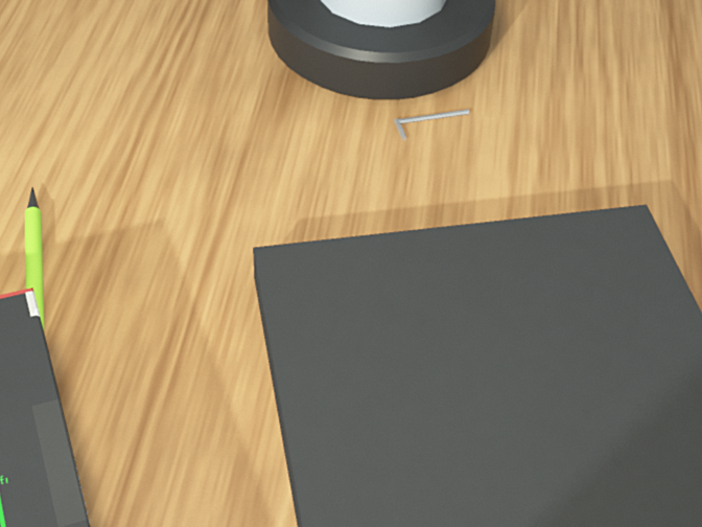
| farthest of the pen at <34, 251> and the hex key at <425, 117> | the hex key |
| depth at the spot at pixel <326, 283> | 56.5 cm |
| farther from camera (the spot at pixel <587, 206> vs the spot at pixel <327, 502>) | the spot at pixel <587, 206> |
